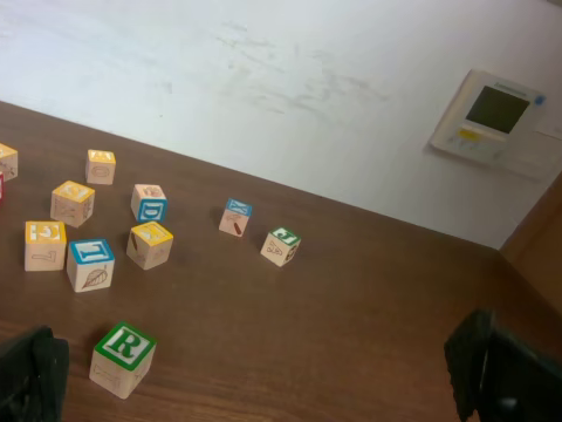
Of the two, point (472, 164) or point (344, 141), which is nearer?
point (344, 141)

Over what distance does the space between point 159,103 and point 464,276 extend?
534 millimetres

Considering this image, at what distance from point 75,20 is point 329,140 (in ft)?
1.353

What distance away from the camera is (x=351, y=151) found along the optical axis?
2.106 feet

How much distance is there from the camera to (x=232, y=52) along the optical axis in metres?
0.542

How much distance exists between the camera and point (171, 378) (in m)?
0.268

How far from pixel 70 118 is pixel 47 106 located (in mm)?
38

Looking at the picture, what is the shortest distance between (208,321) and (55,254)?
0.142 metres

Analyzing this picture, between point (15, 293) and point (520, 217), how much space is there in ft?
2.654

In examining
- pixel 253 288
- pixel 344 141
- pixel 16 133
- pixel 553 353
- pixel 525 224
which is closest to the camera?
pixel 253 288

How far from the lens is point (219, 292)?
14.40 inches

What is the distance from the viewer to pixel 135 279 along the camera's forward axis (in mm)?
335

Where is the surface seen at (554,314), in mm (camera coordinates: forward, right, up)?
(612, 410, -156)

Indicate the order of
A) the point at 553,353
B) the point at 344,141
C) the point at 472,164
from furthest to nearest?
1. the point at 472,164
2. the point at 344,141
3. the point at 553,353

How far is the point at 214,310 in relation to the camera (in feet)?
1.125

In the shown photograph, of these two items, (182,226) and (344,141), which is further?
(344,141)

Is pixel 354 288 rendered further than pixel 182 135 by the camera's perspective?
No

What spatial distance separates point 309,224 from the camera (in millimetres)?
563

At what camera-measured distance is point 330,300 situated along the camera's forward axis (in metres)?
0.425

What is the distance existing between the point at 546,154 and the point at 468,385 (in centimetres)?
74.0

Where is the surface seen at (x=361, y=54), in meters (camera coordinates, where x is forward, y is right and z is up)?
(0.569, 0.116, 0.230)

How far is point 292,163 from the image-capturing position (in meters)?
0.638

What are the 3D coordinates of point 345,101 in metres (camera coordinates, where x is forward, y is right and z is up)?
(0.600, 0.099, 0.170)
